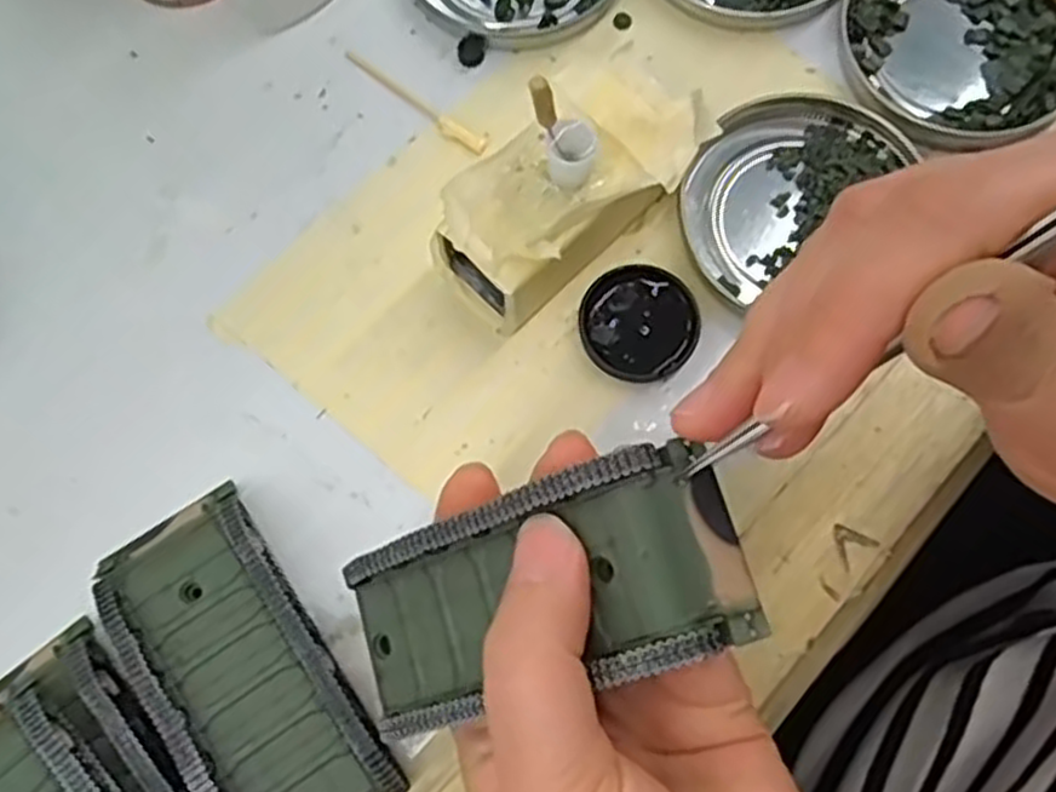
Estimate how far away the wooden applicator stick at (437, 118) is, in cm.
29.5
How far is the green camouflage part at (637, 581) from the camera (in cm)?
19.6
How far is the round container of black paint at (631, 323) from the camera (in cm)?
27.3
